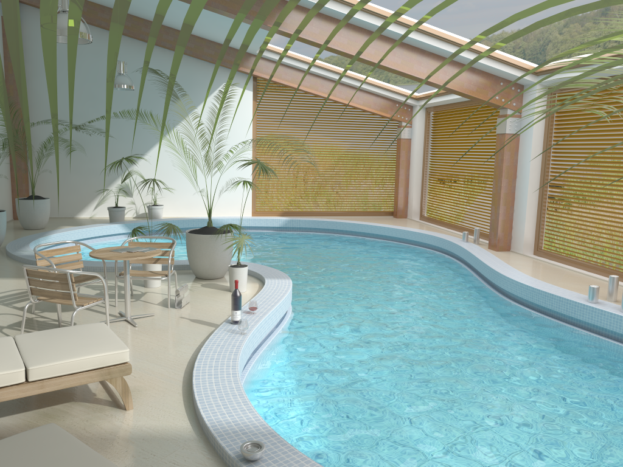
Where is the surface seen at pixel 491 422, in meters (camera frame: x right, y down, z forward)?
(1.40, 1.46, 4.17)

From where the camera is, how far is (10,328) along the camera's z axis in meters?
5.27

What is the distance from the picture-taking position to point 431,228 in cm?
1306

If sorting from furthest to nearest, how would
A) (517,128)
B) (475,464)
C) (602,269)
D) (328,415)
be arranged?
(517,128) → (602,269) → (328,415) → (475,464)

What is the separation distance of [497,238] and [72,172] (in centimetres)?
997

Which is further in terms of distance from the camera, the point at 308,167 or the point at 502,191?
the point at 308,167

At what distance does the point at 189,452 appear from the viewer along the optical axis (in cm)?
320

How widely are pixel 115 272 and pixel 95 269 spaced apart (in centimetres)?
194

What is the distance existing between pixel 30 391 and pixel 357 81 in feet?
39.1

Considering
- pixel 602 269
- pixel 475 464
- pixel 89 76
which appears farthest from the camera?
pixel 89 76

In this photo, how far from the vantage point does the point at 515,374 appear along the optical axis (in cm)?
510

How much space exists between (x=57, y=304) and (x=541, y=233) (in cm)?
803

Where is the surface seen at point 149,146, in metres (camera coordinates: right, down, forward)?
(-4.06, -2.18, 13.54)

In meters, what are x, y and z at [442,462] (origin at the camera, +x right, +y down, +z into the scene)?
(0.88, 1.53, 3.61)

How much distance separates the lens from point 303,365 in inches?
204

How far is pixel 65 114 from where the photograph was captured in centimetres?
1300

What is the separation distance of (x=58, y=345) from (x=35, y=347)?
0.14m

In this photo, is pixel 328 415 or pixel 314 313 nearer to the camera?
pixel 328 415

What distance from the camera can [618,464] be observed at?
363 centimetres

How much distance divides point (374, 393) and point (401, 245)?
25.4ft

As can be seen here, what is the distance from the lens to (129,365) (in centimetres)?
365

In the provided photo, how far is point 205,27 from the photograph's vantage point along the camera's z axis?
11996 mm
